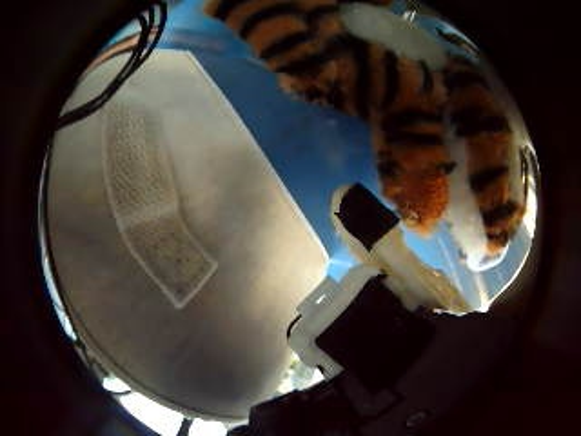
Does the spot at pixel (313, 186) lie farther from the camera than the spot at pixel (204, 117)? yes
i need the depth for the spot at pixel (304, 175)
(Unit: inches) roughly 4.3 in
For this photo, is the spot at pixel (280, 213) or the spot at pixel (247, 246) closer to the camera? the spot at pixel (247, 246)
Straight-line distance, the spot at pixel (313, 186) to the spot at pixel (247, 246) in inches? roughly 2.7 in
